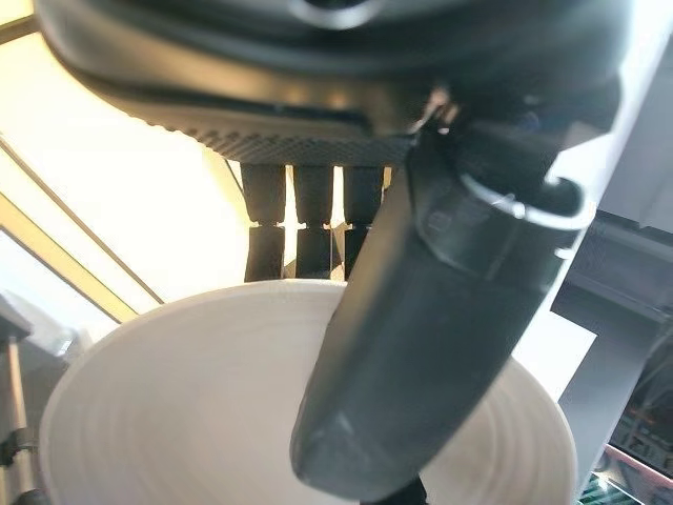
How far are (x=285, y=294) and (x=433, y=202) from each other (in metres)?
0.043

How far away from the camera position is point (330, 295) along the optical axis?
0.076 m

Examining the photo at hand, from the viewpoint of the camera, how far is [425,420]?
0.061 metres

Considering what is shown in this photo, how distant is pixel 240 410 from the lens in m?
0.120

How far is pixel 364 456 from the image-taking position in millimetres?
67

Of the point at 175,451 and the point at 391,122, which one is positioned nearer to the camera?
the point at 391,122

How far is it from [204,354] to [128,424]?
0.044 m

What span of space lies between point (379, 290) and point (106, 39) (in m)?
0.052

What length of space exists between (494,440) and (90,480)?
0.459 feet

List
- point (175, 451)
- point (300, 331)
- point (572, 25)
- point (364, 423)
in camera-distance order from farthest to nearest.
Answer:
1. point (175, 451)
2. point (300, 331)
3. point (364, 423)
4. point (572, 25)

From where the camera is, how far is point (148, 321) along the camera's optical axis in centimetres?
8.5

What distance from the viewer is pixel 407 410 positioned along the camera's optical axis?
60 millimetres

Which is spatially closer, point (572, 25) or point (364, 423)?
point (572, 25)

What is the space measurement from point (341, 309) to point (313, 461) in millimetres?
36

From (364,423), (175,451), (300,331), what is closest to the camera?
(364,423)

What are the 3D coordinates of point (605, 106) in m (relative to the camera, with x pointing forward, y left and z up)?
(0.044, -0.036, 0.022)

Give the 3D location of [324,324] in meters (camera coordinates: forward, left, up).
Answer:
(0.084, 0.007, -0.016)

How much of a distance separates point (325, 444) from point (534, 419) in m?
0.066

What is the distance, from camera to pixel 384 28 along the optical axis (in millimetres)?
41

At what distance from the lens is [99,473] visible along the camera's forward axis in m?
0.111

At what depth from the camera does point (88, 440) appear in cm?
10.3

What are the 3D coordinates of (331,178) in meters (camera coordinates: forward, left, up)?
(0.117, 0.008, 0.032)

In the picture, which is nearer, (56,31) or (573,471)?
(56,31)
